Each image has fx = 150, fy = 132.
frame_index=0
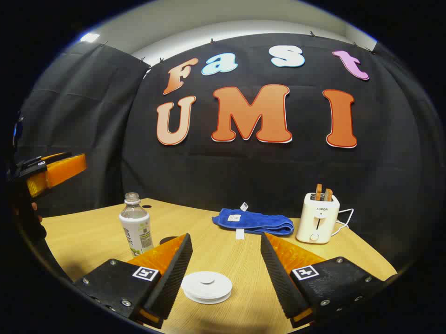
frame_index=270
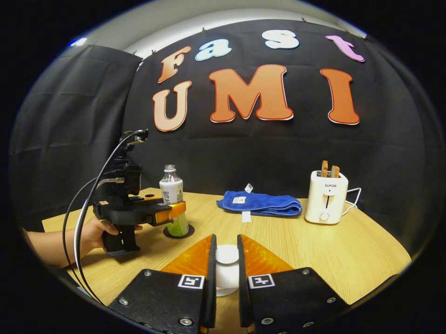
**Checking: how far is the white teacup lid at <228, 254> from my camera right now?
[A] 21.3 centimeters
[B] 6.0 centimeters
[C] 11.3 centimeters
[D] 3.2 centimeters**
[C]

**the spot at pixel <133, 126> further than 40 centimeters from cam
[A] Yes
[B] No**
[A]

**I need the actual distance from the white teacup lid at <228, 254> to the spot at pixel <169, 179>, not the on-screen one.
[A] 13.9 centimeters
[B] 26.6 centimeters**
[B]

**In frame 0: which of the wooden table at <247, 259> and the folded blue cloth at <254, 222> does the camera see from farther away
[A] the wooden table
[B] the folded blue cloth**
[B]

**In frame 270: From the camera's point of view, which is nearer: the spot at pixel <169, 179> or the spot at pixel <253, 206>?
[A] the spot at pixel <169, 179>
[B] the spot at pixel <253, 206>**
[A]

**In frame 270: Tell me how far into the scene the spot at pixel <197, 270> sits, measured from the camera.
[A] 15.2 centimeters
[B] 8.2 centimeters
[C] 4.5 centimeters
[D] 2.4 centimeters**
[B]

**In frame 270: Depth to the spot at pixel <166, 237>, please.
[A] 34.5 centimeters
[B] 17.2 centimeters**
[A]

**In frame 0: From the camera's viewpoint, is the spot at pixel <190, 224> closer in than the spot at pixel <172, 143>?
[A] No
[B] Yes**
[B]

